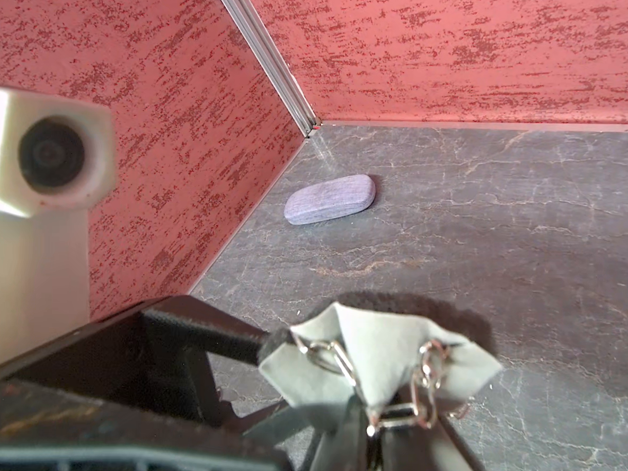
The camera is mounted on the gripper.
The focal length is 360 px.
Prompt: How far away does the surface at x=191, y=216 sit from the point where this was shot? Use cm. Format: JSON
Response: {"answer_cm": 72.6}

Prompt: Which lies at a shorter distance from the camera: the surface at x=572, y=380 or the surface at x=160, y=28? Format: JSON
Response: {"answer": "surface at x=572, y=380"}

Prompt: Say the depth of the surface at x=501, y=58. Use cm. Format: JSON
Response: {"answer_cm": 46.0}

Prompt: Given the surface at x=614, y=85 and the surface at x=616, y=321, return the one closer to the camera. Format: JSON
Response: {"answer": "surface at x=616, y=321"}

